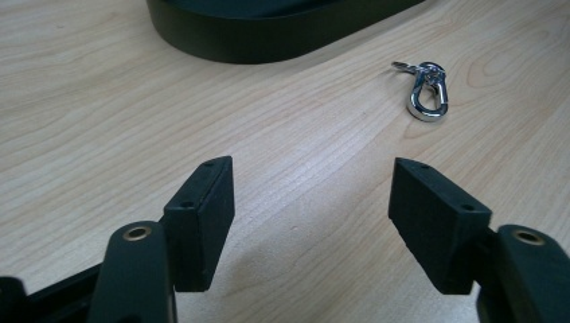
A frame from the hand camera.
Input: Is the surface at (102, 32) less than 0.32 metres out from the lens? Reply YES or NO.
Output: YES
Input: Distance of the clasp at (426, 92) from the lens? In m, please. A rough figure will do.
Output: 0.19 metres
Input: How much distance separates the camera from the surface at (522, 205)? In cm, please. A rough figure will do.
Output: 14 centimetres
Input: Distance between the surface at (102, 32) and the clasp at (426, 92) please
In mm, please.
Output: 229 millimetres
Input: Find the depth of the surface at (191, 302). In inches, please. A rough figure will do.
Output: 4 inches
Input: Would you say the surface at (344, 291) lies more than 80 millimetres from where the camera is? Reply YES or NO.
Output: YES
